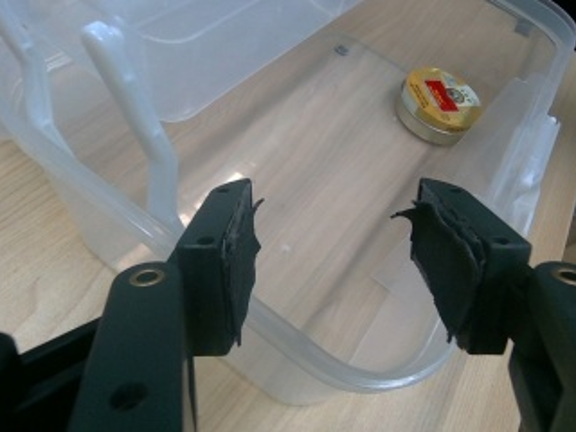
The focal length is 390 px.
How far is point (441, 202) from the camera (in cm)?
9.9
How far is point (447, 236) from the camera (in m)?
0.093
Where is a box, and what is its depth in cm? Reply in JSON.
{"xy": [285, 121], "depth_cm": 30.2}
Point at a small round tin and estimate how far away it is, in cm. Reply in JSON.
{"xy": [436, 103], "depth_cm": 31.6}
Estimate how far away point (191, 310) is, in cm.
7.9
